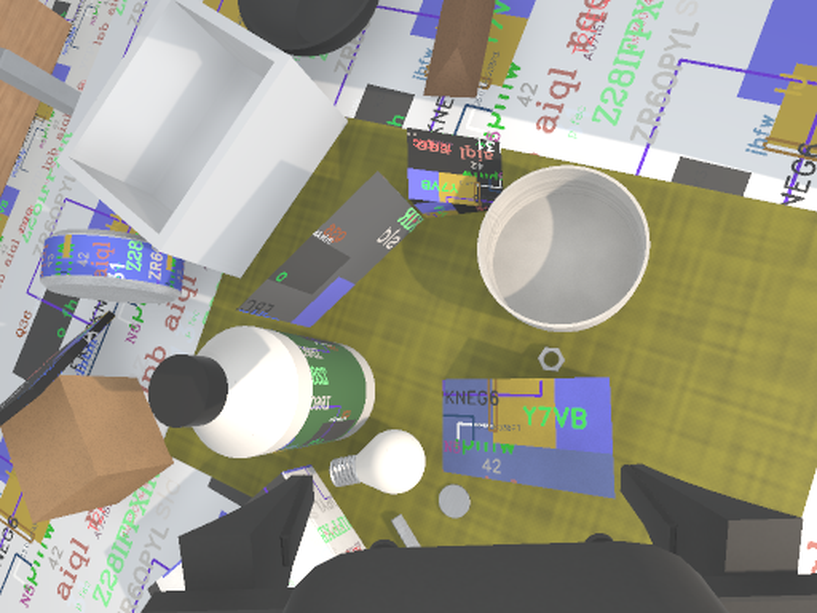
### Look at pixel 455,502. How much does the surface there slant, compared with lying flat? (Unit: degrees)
0°

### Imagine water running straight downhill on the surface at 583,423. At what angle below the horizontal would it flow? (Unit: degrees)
30°

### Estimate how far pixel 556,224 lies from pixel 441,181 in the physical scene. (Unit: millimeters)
73 millimeters

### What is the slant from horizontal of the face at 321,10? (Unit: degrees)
0°

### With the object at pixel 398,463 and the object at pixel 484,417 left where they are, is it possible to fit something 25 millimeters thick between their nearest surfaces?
no

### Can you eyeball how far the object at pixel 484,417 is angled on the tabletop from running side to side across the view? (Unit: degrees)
1°

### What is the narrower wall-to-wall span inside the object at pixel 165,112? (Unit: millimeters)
95 millimeters

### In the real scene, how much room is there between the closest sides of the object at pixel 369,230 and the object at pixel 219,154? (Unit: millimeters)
44 millimeters

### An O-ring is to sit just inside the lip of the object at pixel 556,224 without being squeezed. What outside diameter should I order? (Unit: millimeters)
85 millimeters

